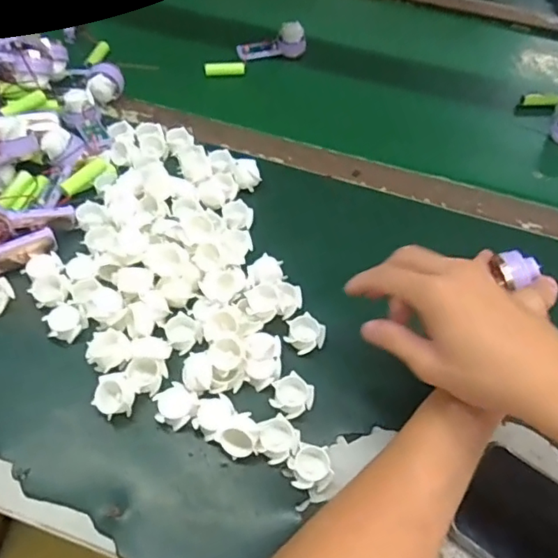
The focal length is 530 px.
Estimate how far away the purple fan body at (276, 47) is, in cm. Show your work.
Edge pixels: (236, 47), (306, 42)
Real size ≈ 9.3 cm
Size in pixels = √((306 - 236)² + (47 - 42)²) = 70 px
Distance from the camera = focal length · real size / size in pixels = 530 · 9.3 / 70 = 70.4 cm
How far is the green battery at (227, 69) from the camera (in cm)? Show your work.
Edge pixels: (204, 70), (245, 68)
Real size ≈ 5.3 cm
Size in pixels = √((245 - 204)² + (70 - 68)²) = 41 px
Distance from the camera = focal length · real size / size in pixels = 530 · 5.3 / 41 = 68.5 cm
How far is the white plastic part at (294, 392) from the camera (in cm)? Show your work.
Edge pixels: (274, 381), (309, 410)
Real size ≈ 3.4 cm
Size in pixels = √((309 - 274)² + (410 - 381)²) = 45 px
Distance from the camera = focal length · real size / size in pixels = 530 · 3.4 / 45 = 40.0 cm
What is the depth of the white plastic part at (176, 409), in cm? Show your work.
Edge pixels: (158, 422), (189, 391)
Real size ≈ 3.3 cm
Size in pixels = √((189 - 158)² + (422 - 391)²) = 44 px
Distance from the camera = focal length · real size / size in pixels = 530 · 3.3 / 44 = 39.8 cm
